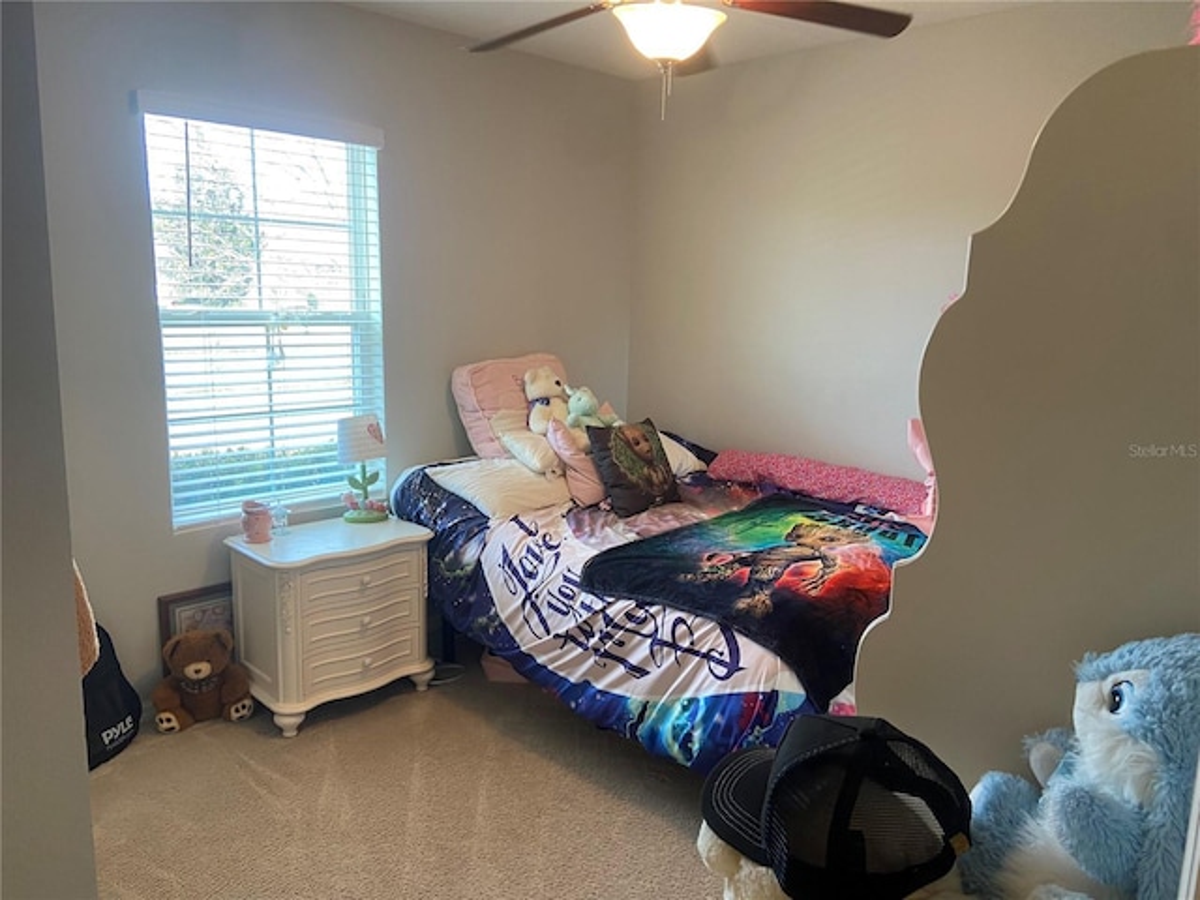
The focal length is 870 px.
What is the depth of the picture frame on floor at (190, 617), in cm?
300.8
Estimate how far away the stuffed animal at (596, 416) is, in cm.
343.6
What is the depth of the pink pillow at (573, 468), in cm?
324.4
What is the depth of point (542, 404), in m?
3.56
